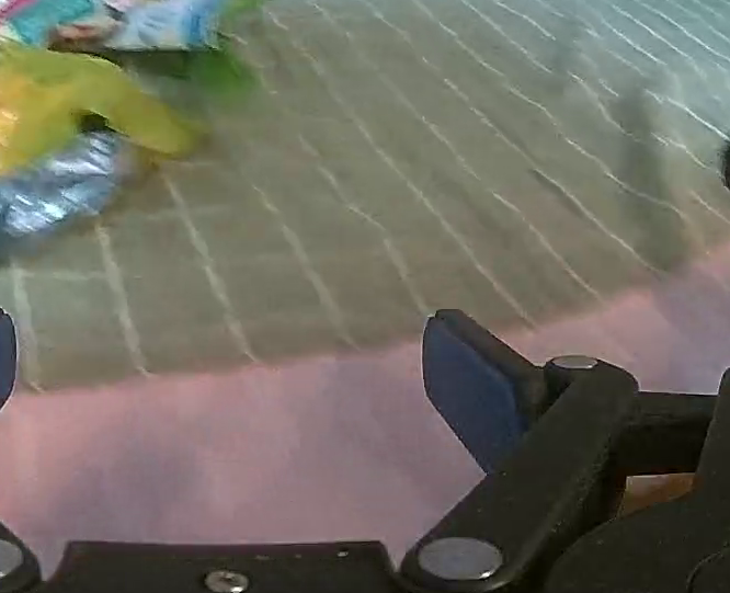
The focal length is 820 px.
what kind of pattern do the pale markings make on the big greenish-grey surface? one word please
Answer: lines
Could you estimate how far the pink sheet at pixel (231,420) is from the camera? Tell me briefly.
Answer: Depth: 8.4 inches.
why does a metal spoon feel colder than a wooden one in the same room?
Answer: metal conducts heat away from your hand faster than wood does, so it feels colder even at the same temperature.
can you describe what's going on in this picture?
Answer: a dark robot gripper with blue-faced pads is held over a pinkish surface next to a greenish-grey one. a blurry bunch of colourful items, including something yellow-green and something shiny and silvery, sits in the upper left.
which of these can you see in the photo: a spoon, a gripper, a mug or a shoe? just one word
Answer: gripper
